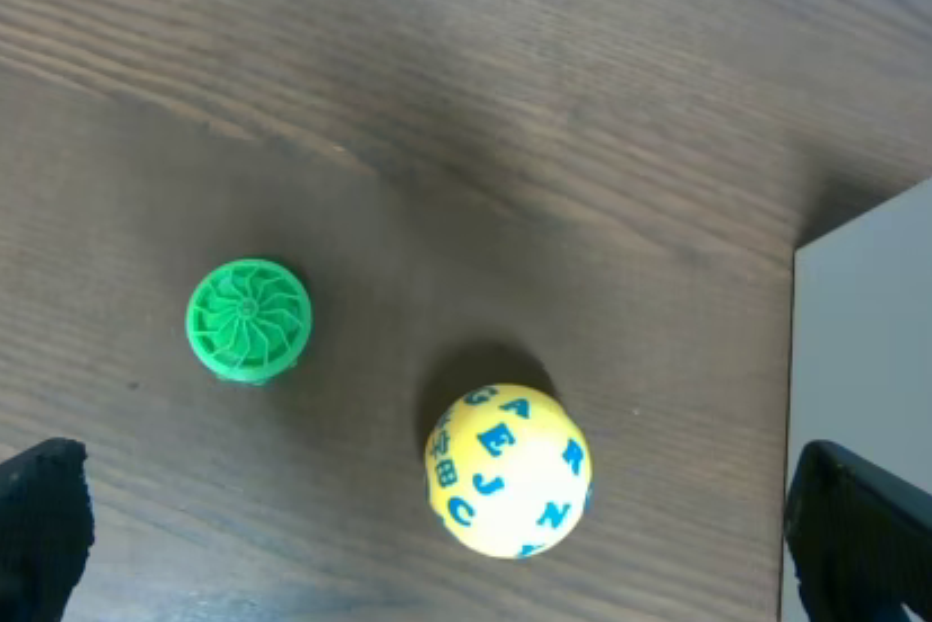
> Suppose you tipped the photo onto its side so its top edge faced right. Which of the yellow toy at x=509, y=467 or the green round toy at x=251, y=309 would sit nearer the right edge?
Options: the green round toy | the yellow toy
the green round toy
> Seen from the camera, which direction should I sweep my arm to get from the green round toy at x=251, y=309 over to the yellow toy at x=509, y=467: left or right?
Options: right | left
right
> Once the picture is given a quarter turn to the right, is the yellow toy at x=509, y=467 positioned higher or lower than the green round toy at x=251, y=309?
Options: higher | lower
lower
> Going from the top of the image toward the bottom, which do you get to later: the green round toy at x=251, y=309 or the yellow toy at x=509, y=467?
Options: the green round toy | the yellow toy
the yellow toy
